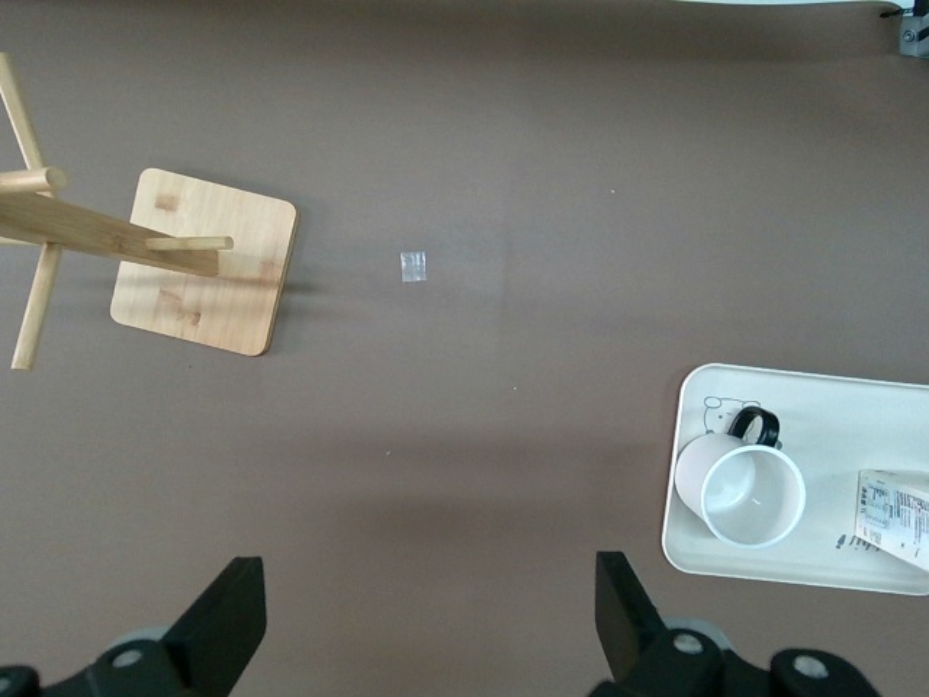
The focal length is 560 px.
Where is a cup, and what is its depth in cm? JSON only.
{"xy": [743, 487], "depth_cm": 58.2}
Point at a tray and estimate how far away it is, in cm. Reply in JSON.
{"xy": [844, 424], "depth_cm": 58.0}
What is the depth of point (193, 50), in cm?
56.1
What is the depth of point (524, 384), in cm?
57.9
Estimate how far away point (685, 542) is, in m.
0.583
